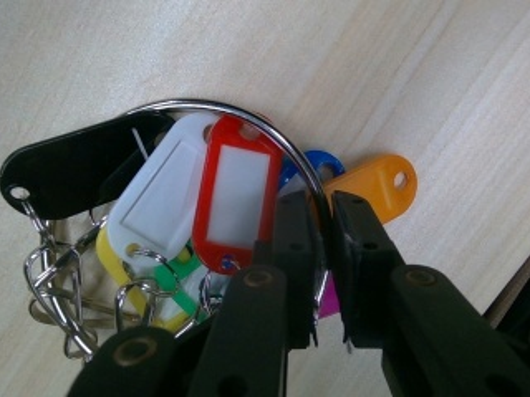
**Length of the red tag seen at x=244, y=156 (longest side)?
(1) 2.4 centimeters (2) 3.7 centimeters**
(2)

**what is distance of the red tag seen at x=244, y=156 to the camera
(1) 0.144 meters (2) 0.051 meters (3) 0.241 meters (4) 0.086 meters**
(4)

